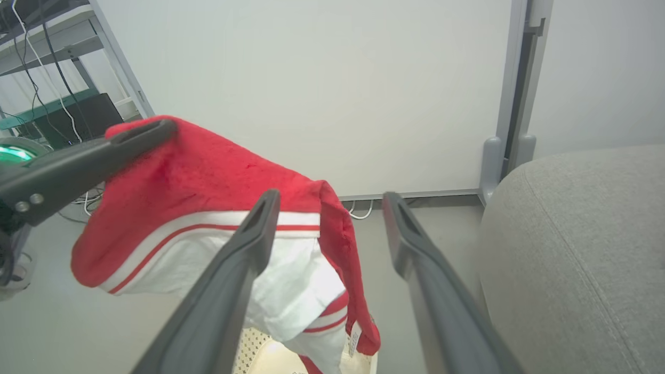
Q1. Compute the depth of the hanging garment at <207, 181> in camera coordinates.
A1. approx. 14.9 cm

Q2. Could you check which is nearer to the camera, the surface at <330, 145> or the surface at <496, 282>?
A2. the surface at <496, 282>

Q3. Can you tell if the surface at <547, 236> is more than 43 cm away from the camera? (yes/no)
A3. no

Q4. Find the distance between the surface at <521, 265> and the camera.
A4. approx. 31.4 cm

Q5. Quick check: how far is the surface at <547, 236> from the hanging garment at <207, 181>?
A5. approx. 35.2 cm

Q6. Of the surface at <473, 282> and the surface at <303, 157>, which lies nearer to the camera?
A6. the surface at <473, 282>

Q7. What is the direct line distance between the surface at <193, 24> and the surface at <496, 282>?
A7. approx. 83.0 cm

